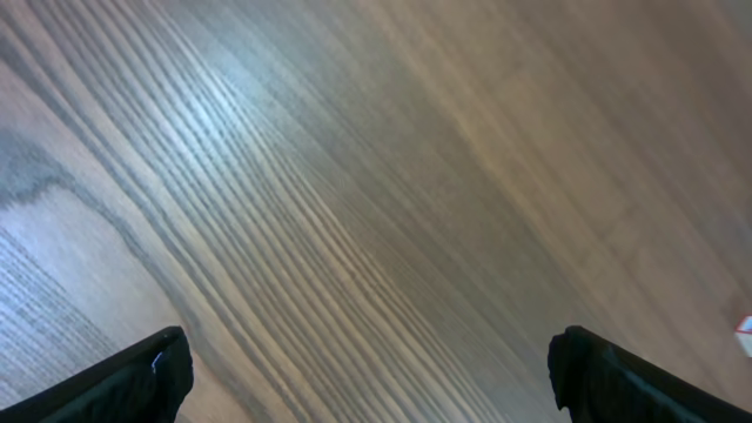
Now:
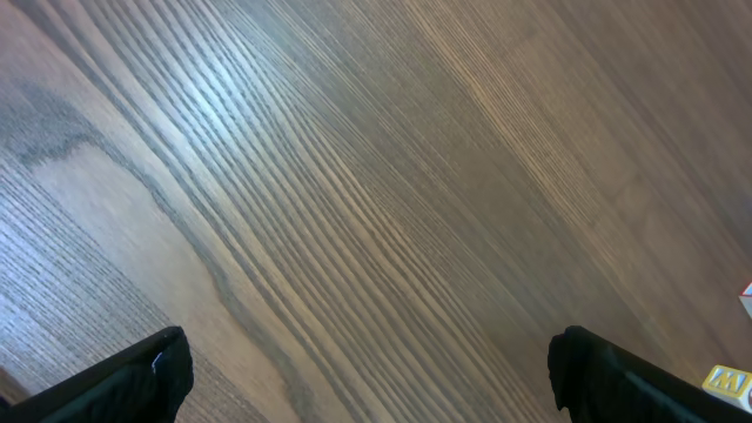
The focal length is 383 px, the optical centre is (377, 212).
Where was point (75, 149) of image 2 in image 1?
[44, 193]
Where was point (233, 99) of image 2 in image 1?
[210, 138]
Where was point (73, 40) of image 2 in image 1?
[46, 80]
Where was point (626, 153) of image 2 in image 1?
[617, 186]
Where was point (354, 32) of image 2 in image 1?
[337, 67]
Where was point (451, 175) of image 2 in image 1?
[436, 213]
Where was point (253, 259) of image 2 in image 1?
[228, 303]
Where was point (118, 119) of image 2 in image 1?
[90, 160]
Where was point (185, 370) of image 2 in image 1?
on the gripper
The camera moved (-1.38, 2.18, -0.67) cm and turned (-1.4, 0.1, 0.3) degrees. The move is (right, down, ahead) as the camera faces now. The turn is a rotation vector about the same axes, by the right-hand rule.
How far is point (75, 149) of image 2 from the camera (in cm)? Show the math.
Match in image 1: (44, 193)
Lens distortion: small
Without the rotation = (44, 193) rotated by (1.4, -0.1, -0.3) degrees = (42, 185)
Disparity in y = 185 - 149 = 36 px
Pixels from centre = 185 - 212 = -27 px
Depth = (focal length · move down - pixels from centre · move ahead) / disparity = (383 · 2.18 - (-27) · (-0.67)) / 36 = (834.94 - 18.09) / 36 = 816.85 / 36 = 22.7 cm
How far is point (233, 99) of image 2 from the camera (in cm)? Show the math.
Match in image 1: (210, 138)
Lens distortion: small
Without the rotation = (210, 138) rotated by (1.4, -0.1, -0.3) degrees = (208, 129)
Disparity in y = 129 - 99 = 30 px
Pixels from centre = 129 - 212 = -83 px
Depth = (focal length · move down - pixels from centre · move ahead) / disparity = (383 · 2.18 - (-83) · (-0.67)) / 30 = (834.94 - 55.61) / 30 = 779.33 / 30 = 26.0 cm
